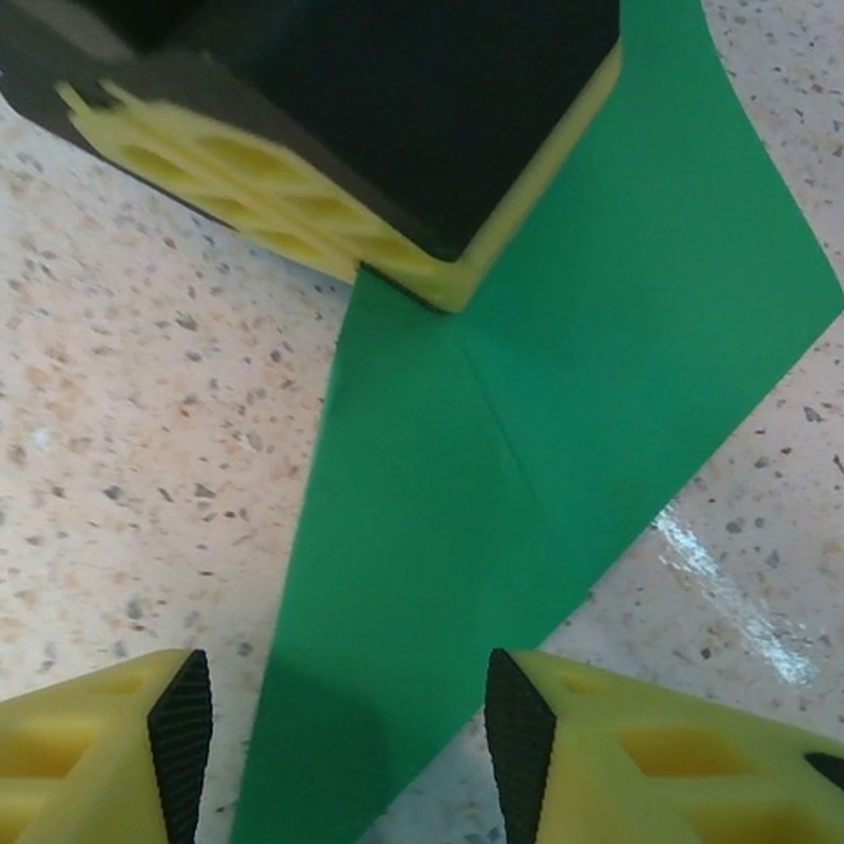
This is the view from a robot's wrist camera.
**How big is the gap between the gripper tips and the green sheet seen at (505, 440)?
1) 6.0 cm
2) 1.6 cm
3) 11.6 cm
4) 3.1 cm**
1

